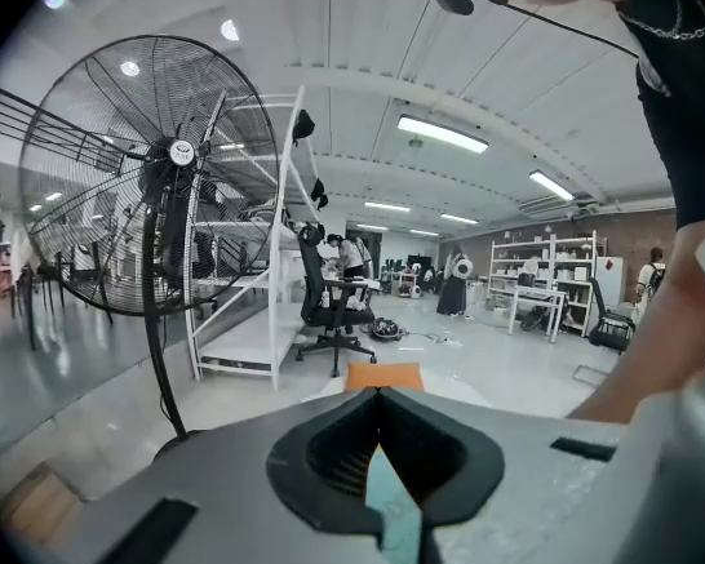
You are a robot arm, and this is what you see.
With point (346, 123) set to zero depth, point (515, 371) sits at -4 ft.
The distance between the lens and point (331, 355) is 6 ft.
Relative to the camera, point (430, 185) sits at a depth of 14 ft.
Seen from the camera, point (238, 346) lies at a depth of 5 ft.
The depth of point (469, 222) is 17 ft.
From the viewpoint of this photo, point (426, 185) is 14 ft away.
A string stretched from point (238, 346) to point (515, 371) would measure 8 ft.
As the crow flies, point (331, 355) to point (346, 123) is 10 ft.
